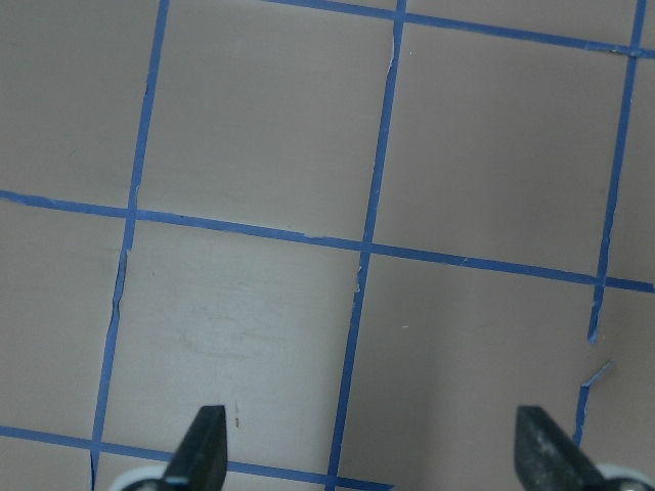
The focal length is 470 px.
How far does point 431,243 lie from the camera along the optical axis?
1.585ft

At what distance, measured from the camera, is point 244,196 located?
0.48 m

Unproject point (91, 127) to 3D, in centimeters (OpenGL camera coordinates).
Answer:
(-24.5, 12.0, -48.3)

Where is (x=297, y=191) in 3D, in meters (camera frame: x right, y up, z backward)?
(-0.035, 0.054, -0.483)

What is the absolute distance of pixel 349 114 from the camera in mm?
484

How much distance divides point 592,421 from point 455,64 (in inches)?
15.42

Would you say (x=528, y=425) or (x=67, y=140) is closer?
(x=528, y=425)

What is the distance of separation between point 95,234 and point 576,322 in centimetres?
49.9

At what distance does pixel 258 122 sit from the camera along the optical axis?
0.48 m

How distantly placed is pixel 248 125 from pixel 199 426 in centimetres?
39.5

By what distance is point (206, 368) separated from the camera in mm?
481

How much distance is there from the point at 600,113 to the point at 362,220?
268mm

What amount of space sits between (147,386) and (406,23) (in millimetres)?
456

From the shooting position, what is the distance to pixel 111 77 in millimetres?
483

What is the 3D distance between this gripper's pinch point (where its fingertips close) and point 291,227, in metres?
0.34

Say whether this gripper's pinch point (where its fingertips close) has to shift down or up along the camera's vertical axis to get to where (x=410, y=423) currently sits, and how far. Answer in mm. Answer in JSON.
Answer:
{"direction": "down", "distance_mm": 124}

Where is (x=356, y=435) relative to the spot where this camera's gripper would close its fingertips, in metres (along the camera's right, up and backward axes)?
(0.013, -0.135, -0.320)

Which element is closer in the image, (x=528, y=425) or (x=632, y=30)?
(x=528, y=425)

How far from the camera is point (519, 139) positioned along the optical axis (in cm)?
48.5

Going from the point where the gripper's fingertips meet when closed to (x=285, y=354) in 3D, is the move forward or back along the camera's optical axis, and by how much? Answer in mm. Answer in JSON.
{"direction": "forward", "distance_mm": 321}

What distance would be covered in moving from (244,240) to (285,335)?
0.10 meters

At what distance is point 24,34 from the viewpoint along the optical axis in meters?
0.48

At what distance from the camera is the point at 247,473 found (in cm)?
47.9

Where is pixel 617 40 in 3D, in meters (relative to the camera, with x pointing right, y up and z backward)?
(0.295, 0.211, -0.486)

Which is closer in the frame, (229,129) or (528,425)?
(528,425)
